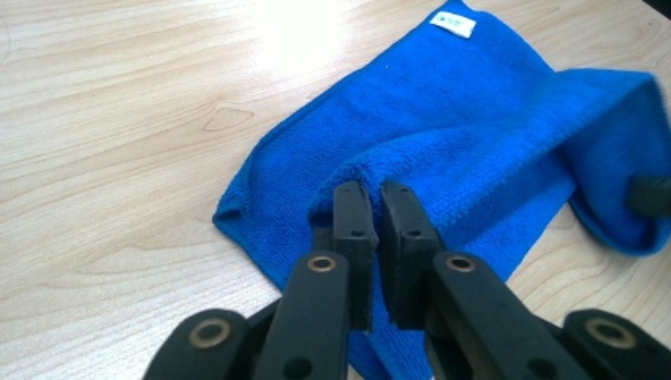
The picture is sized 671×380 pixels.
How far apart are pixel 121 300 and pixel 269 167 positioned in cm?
9.3

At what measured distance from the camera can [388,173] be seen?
0.12m

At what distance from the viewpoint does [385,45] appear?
268 millimetres

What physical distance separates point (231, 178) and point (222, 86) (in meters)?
0.07

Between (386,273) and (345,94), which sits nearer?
(386,273)

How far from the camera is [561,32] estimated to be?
1.085ft

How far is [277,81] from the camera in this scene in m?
0.23

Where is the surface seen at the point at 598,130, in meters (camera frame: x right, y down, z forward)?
(0.147, -0.033, 0.190)

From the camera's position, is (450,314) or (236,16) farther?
(236,16)

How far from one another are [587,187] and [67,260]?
0.918 feet

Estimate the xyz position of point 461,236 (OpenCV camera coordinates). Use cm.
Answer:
(6.9, 2.5, 18.8)

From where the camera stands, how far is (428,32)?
283mm

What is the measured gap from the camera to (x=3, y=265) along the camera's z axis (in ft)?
0.48

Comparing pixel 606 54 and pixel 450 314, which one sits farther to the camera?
pixel 606 54

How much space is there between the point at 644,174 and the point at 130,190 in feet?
0.89

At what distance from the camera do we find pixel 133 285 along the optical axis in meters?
0.15

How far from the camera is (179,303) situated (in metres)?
0.15
